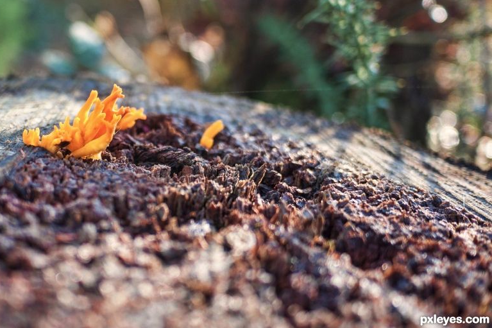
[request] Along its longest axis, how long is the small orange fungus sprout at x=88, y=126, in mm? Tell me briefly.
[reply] My estimate is 54 mm.
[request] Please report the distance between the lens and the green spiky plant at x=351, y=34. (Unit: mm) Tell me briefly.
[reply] Maybe 412 mm.
